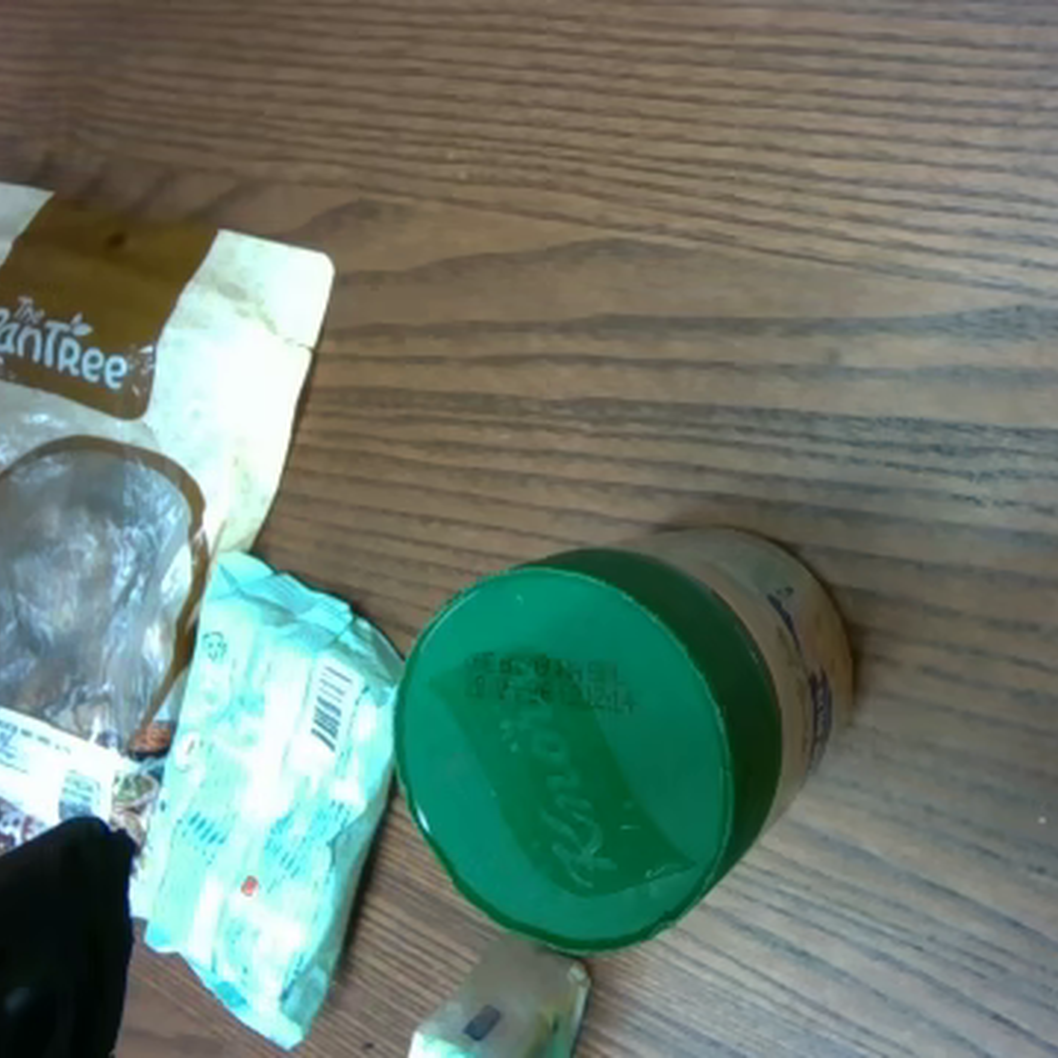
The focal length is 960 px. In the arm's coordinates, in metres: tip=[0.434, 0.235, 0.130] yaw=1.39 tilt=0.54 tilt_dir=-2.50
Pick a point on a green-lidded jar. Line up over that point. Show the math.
Green-lidded jar: pixel (624, 692)
Spot straight below the gripper: (873, 637)
Offset right in the picture: about -0.025 m
Offset up in the picture: about 0.004 m
Picture right, in the arm's axes = (cos(yaw), sin(yaw)) = (cos(1.39), sin(1.39)) = (0.180, 0.984)
Picture up, in the arm's axes = (-sin(yaw), cos(yaw)) = (-0.984, 0.180)
Move = offset right * picture right + offset up * picture up = -0.025 * (0.180, 0.984) + 0.004 * (-0.984, 0.180) = (-0.008, -0.024) m
New position = tip + move = (0.434, 0.235) + (-0.008, -0.024) = (0.426, 0.211) m
Distance to move = sqrt((-0.008)^2 + (-0.024)^2) = 0.025 m
Lined up before the move (within 0.02 m)? 0.025 >= 0.02, so no
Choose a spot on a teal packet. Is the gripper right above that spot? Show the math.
Teal packet: pixel (277, 774)
Spot straight below the gripper: (873, 637)
Offset right in the picture: about -0.167 m
Offset up in the picture: about -0.051 m
Picture right, in the arm's axes = (cos(yaw), sin(yaw)) = (cos(1.39), sin(1.39)) = (0.180, 0.984)
Picture up, in the arm's axes = (-sin(yaw), cos(yaw)) = (-0.984, 0.180)
Move = offset right * picture right + offset up * picture up = -0.167 * (0.180, 0.984) + (-0.051) * (-0.984, 0.180) = (0.020, -0.174) m
New position = tip + move = (0.434, 0.235) + (0.020, -0.174) = (0.454, 0.061) m
Distance to move = sqrt(0.020^2 + (-0.174)^2) = 0.175 m
Lined up (within 0.02 m)? 0.175 >= 0.02, so no
